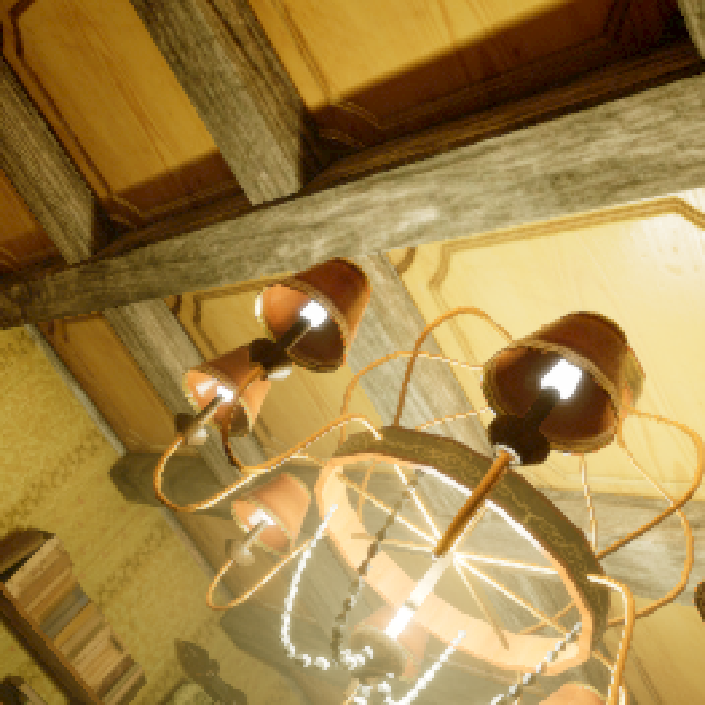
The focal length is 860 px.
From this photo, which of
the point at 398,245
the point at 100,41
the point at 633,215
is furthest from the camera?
the point at 100,41

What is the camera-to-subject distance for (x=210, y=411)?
1.49 meters

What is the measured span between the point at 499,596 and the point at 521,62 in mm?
1276

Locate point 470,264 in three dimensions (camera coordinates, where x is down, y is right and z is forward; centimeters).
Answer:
(-16, 20, 169)

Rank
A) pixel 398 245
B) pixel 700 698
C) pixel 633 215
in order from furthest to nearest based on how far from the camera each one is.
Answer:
pixel 700 698
pixel 398 245
pixel 633 215

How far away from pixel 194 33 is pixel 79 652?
218cm

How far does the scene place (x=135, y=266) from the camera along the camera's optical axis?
212 cm

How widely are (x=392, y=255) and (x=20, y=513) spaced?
189cm

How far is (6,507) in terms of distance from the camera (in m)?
2.90

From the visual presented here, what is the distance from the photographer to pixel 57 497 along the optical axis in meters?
3.05

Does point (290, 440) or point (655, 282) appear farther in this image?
point (290, 440)

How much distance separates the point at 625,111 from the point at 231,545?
1.01m

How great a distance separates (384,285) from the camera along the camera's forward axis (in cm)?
178

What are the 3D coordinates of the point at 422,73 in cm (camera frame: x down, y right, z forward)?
(-46, 10, 148)

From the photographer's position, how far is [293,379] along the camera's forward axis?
7.45 ft

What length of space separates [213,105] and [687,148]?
0.82 meters

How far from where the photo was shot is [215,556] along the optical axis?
343 centimetres

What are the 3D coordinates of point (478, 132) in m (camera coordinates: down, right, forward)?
(-0.33, 0.17, 1.36)

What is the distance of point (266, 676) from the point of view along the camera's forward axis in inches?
146

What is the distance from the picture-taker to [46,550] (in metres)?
2.77

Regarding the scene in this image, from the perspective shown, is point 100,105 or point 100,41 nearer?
point 100,41

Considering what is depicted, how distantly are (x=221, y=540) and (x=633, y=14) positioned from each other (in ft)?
8.21

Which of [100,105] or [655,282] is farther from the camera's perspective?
[100,105]
